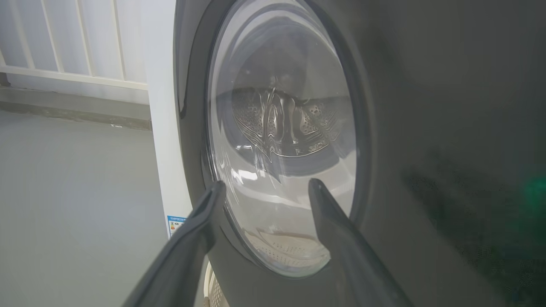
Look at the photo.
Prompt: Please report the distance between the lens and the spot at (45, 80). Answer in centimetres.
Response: Roughly 124.6 centimetres from the viewpoint.

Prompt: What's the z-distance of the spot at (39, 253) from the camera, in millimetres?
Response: 538 millimetres or so.

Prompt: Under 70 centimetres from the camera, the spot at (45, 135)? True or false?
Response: false

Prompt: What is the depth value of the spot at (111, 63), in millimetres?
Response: Roughly 1140 millimetres.

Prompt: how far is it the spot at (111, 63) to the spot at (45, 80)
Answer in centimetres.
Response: approx 52.8 centimetres

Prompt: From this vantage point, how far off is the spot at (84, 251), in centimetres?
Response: Depth: 56.8 centimetres.

